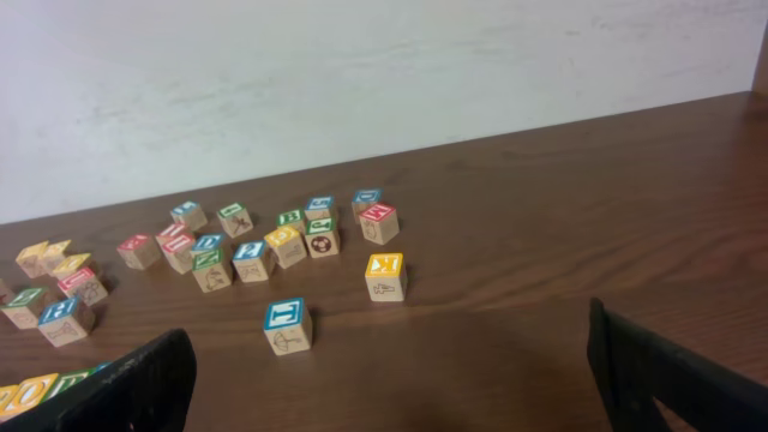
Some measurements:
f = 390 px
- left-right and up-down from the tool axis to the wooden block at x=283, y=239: 10 cm left, 12 cm down
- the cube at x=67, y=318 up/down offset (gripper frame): 17 cm down
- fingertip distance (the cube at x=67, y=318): 40 cm
